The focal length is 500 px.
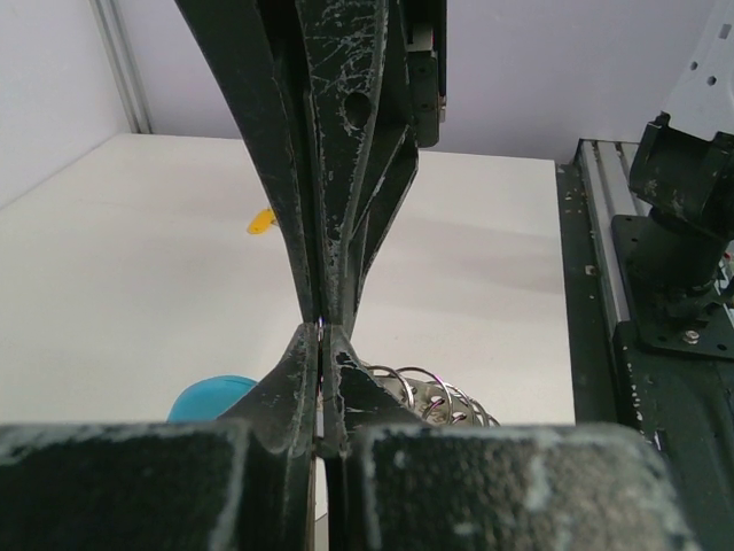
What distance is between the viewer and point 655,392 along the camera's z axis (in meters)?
0.374

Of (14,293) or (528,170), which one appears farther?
(528,170)

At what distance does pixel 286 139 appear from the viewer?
0.441 feet

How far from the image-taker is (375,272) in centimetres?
49.8

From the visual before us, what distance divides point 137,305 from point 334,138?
40.3 centimetres

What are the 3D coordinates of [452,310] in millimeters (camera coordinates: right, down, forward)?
(76, 32, 453)

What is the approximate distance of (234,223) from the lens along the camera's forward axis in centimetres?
58.1

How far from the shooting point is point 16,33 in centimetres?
61.7

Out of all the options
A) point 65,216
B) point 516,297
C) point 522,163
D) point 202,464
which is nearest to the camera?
point 202,464

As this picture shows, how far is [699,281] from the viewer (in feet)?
1.424

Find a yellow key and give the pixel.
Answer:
(263, 220)

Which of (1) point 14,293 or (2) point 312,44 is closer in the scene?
(2) point 312,44

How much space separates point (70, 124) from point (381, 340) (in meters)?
0.616

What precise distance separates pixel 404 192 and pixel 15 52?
697 mm

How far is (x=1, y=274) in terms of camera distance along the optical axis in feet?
1.663

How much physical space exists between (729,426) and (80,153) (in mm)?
849

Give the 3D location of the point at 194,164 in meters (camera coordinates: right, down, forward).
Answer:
(-0.257, -0.164, 0.717)

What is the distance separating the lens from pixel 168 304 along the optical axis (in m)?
0.466
